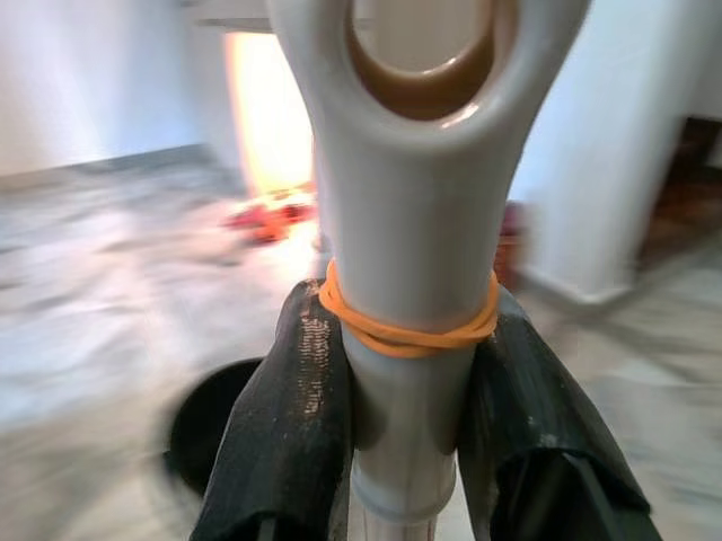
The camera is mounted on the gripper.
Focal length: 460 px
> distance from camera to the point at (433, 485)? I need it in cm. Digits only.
8.8
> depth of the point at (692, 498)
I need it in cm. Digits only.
87.1
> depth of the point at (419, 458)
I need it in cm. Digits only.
7.9
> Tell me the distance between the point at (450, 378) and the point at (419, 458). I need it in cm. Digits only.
2.1
